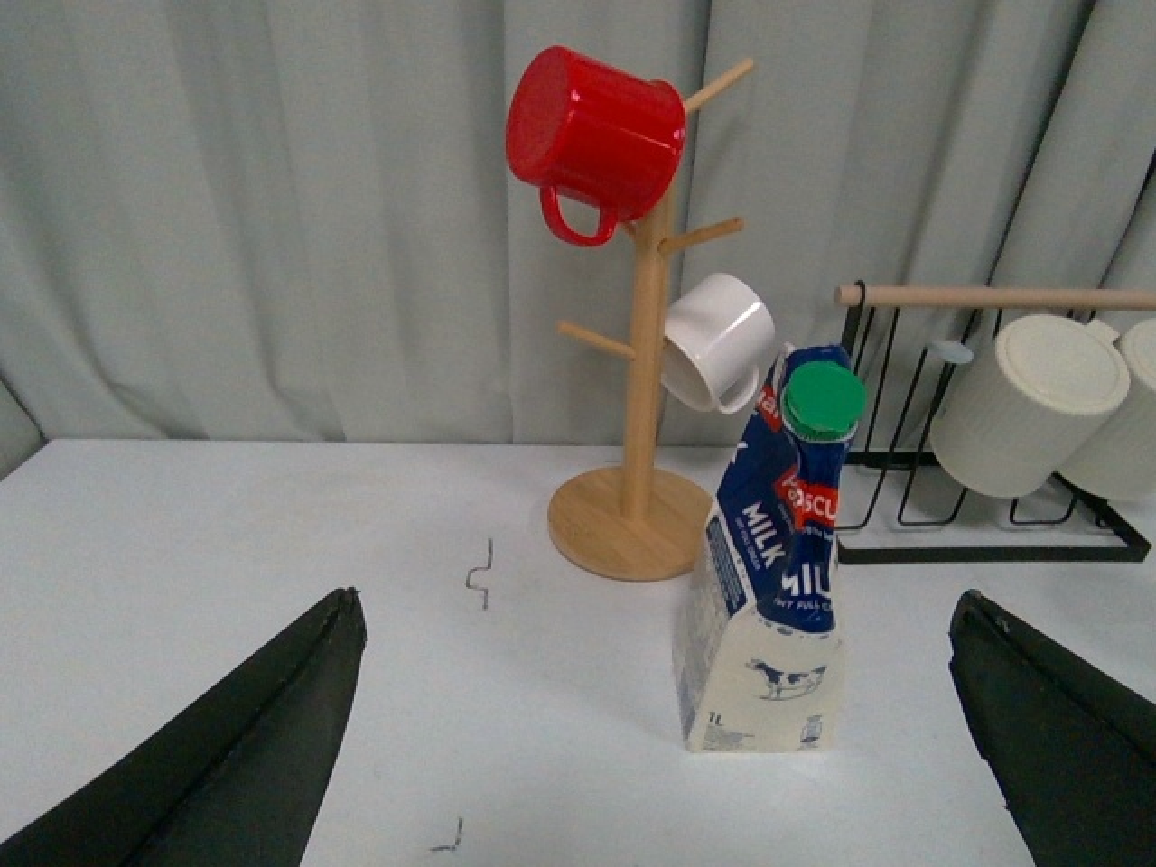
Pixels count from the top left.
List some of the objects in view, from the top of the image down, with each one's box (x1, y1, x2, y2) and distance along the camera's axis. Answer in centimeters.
1. red mug: [506, 45, 686, 246]; 34.9 cm
2. wooden mug tree: [547, 58, 753, 582]; 52.4 cm
3. white mug: [661, 273, 775, 414]; 46.8 cm
4. black dish rack: [836, 282, 1156, 564]; 55.0 cm
5. white mug: [930, 314, 1129, 497]; 41.3 cm
6. white mug: [1060, 318, 1156, 500]; 45.8 cm
7. milk carton: [674, 347, 865, 751]; 32.3 cm

